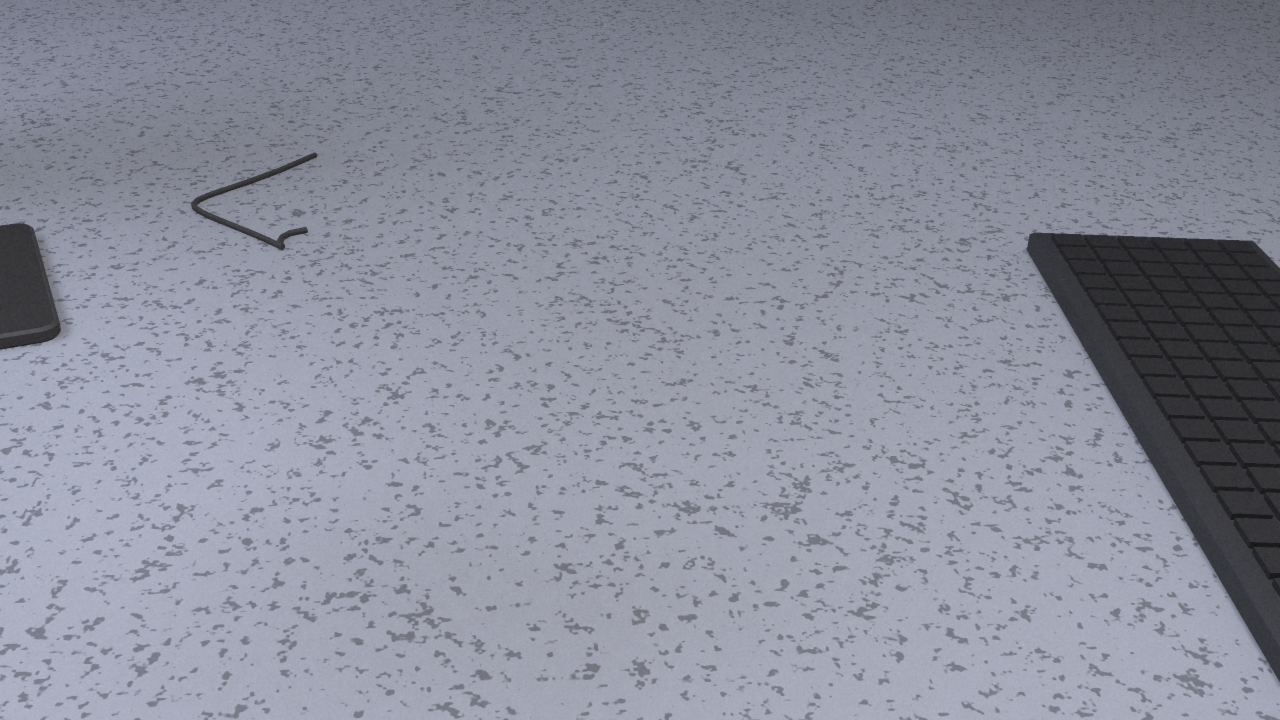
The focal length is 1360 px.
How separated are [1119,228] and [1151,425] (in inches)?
10.73

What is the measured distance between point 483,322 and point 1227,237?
459 mm

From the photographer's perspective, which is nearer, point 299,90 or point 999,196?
point 999,196

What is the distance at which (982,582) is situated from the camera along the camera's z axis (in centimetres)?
51.0

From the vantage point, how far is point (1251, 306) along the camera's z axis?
696 millimetres

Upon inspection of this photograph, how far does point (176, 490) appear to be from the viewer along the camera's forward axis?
54.7 cm

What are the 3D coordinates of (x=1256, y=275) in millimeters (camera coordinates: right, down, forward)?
(331, -45, 732)

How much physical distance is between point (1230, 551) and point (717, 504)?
0.194 meters

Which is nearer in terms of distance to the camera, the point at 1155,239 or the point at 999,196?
the point at 1155,239

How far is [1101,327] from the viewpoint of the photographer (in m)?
0.676

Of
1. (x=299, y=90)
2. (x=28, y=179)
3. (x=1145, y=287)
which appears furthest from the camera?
(x=299, y=90)

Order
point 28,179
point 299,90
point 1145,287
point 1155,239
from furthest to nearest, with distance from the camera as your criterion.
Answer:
1. point 299,90
2. point 28,179
3. point 1155,239
4. point 1145,287

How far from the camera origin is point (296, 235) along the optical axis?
2.560 ft

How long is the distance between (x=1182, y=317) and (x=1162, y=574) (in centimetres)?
20.6

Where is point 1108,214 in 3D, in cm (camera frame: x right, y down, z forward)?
(29.3, -9.1, 85.2)

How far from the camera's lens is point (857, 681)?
45.9cm

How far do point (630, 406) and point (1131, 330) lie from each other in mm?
252

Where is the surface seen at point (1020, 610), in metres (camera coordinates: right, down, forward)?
(0.139, 0.091, 0.496)

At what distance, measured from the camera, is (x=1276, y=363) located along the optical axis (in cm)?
64.0

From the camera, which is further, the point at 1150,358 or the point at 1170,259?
the point at 1170,259

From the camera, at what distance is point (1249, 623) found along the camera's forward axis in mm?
487

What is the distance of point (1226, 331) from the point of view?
2.202 ft
